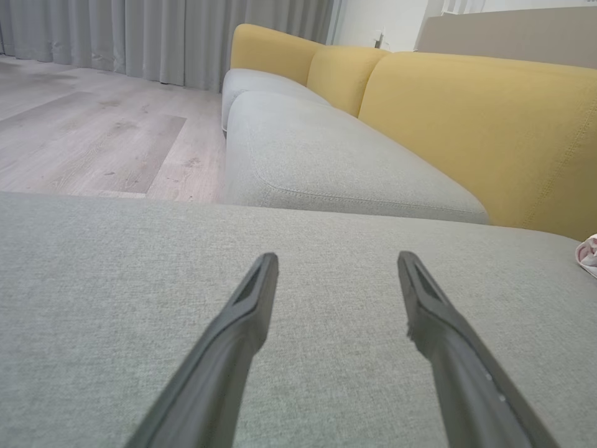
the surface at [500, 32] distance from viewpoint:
109.0 cm.
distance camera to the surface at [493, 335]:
20.4 cm.
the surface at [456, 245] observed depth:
34.0 cm.
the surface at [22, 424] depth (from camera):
12.3 cm.
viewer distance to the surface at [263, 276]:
9.2 cm.
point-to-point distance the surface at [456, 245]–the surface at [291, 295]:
23.1 cm.
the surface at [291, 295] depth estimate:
21.1 cm.
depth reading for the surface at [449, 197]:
62.7 cm.
